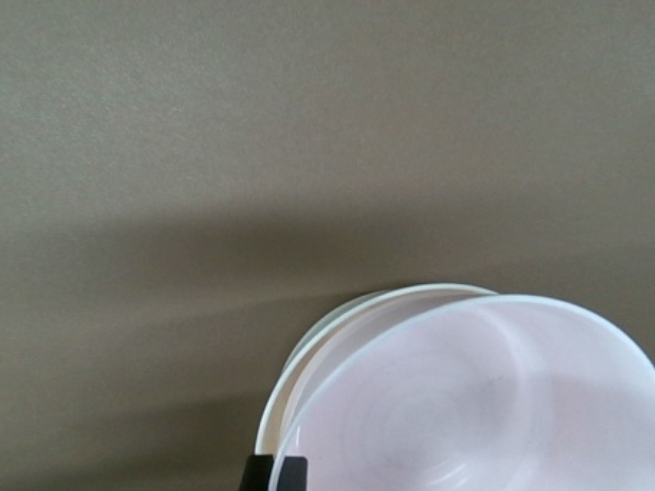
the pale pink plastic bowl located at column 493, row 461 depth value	20.4 cm
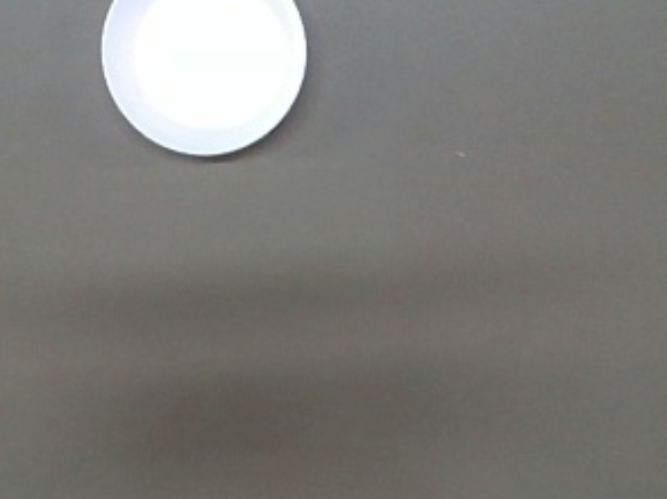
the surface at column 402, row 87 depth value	55.2 cm
